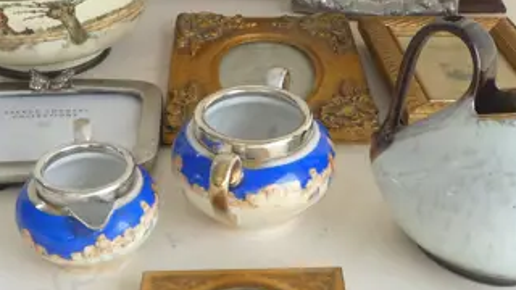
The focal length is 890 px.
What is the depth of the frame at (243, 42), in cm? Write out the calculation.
Endpoints: (163, 101), (375, 101)
Actual size ≈ 18.4 cm
Size in pixels = 375 − 163 = 212 px
Distance from the camera = focal length × actual size ÷ size in pixels = 890 × 18.4 ÷ 212 = 77.2 cm
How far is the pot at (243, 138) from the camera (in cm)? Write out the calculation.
Endpoints: (186, 194), (325, 128)
Actual size ≈ 10.7 cm
Size in pixels = √((325 − 186)² + (194 − 128)²) = 154 px
Distance from the camera = focal length × actual size ÷ size in pixels = 890 × 10.7 ÷ 154 = 61.8 cm
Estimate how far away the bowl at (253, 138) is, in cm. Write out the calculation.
Endpoints: (186, 194), (325, 128)
Actual size ≈ 10.7 cm
Size in pixels = √((325 − 186)² + (194 − 128)²) = 154 px
Distance from the camera = focal length × actual size ÷ size in pixels = 890 × 10.7 ÷ 154 = 61.8 cm
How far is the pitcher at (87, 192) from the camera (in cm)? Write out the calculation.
Endpoints: (132, 154), (38, 253)
Actual size ≈ 8.9 cm
Size in pixels = √((132 − 38)² + (253 − 154)²) = 137 px
Distance from the camera = focal length × actual size ÷ size in pixels = 890 × 8.9 ÷ 137 = 57.8 cm
